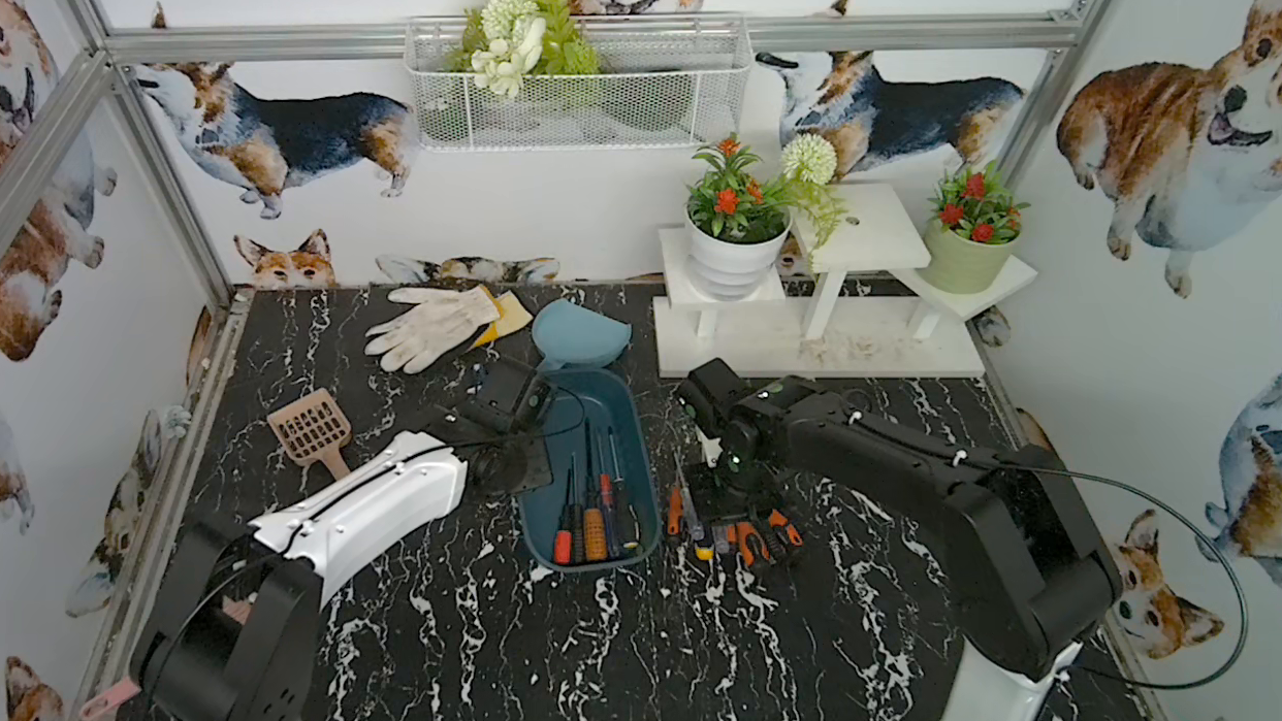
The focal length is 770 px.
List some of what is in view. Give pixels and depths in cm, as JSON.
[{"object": "white work glove", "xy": [436, 322], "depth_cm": 117.0}, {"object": "brown slotted scoop", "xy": [315, 427], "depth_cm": 107.2}, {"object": "white potted red flowers", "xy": [735, 220], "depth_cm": 88.9}, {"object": "white stepped stand", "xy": [853, 294], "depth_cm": 123.4}, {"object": "green potted red flowers", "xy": [978, 220], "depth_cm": 93.3}, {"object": "yellow cloth", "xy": [511, 316], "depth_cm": 118.9}]
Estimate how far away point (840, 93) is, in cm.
103.8
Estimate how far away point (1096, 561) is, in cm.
51.4
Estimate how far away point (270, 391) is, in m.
1.121
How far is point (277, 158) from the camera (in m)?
1.093
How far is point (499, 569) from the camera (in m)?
0.936
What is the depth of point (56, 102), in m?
0.855
